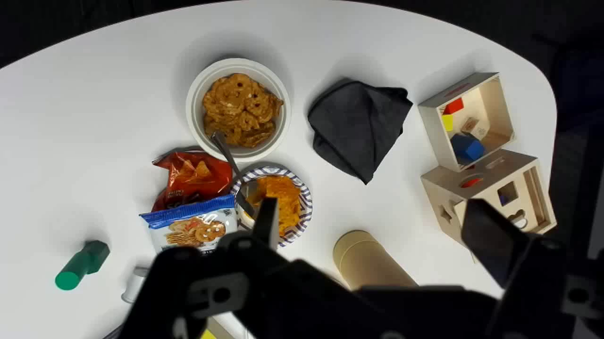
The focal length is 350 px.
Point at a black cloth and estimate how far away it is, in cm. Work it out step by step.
Location: (357, 114)
Edge pixels: (329, 162), (377, 87)
Apparent span = √((377 − 329)² + (162 − 87)²) = 89 px
True span ≈ 14.5 cm
Distance = focal length × true span / apparent span = 350 × 14.5 / 89 = 57.0 cm
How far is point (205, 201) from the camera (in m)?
0.531
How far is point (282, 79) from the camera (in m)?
0.575
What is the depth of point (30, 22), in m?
1.089
